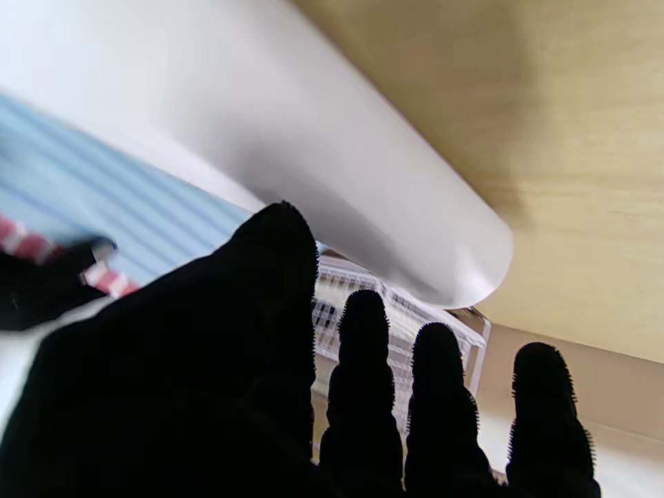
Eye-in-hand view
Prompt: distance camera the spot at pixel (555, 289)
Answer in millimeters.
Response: ~235 mm

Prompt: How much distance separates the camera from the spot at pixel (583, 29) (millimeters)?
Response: ~83 mm

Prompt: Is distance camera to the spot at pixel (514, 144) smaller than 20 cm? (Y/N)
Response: Y

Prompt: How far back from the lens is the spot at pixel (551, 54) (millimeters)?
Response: ~91 mm

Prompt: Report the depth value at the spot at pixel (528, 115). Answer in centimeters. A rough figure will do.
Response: ~11 cm

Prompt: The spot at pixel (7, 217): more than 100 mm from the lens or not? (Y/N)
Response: Y

